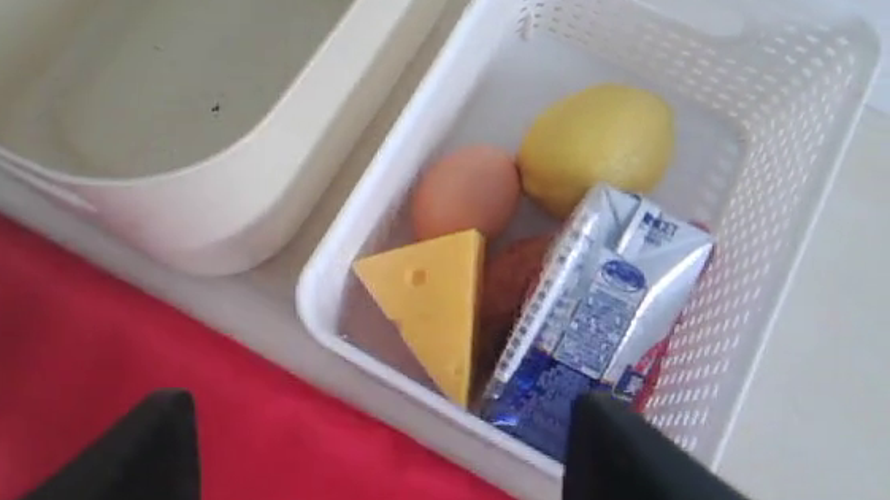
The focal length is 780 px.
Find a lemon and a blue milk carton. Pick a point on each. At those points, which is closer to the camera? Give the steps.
Lemon: at (597, 146), depth ~ 31.5 cm
Blue milk carton: at (597, 316), depth ~ 27.6 cm
Depths: 27.6 < 31.5
Answer: blue milk carton
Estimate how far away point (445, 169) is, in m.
0.34
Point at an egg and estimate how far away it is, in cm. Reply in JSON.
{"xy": [465, 189], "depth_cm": 32.8}
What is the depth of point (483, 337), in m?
0.31
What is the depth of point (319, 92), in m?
0.25
